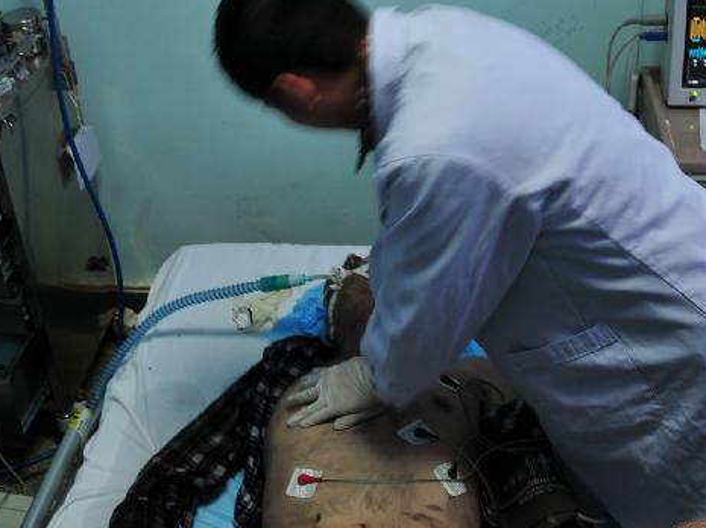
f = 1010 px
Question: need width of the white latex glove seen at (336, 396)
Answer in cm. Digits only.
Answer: 9.5

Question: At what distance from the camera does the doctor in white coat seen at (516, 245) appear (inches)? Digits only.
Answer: 48.8

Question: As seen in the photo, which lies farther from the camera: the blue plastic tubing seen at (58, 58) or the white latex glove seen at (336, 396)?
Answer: blue plastic tubing

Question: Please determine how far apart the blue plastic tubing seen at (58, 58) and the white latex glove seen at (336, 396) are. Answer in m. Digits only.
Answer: 1.040

